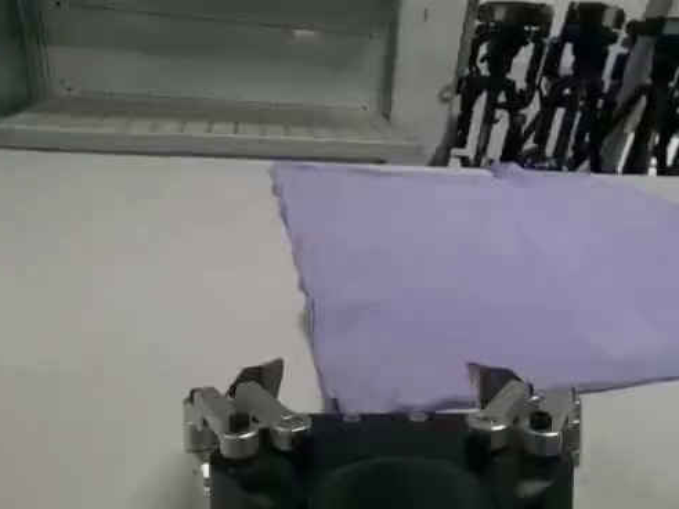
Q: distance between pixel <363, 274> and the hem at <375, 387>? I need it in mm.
132
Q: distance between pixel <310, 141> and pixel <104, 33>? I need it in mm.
631
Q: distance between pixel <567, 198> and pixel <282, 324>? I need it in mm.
476
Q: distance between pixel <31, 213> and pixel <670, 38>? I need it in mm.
1574
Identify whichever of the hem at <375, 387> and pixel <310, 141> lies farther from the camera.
pixel <310, 141>
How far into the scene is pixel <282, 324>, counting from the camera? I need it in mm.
303
